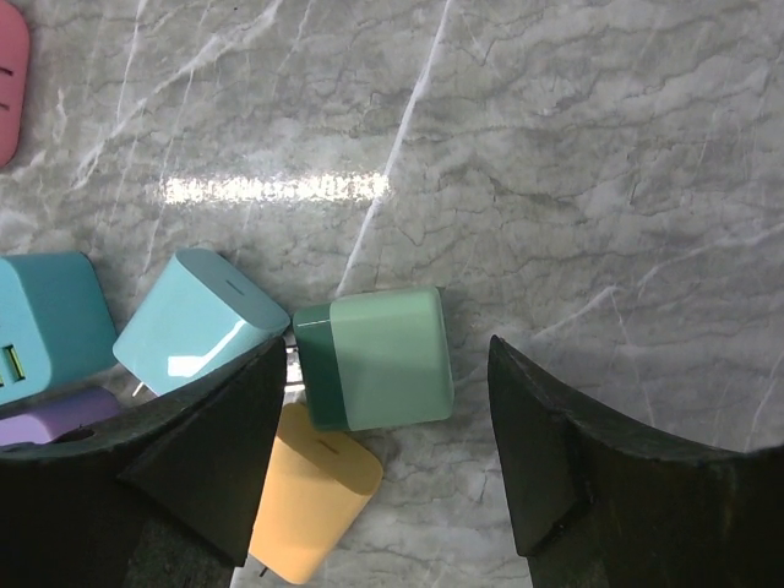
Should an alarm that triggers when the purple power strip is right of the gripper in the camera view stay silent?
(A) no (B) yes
(B)
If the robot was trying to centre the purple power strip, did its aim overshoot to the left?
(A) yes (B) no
(B)
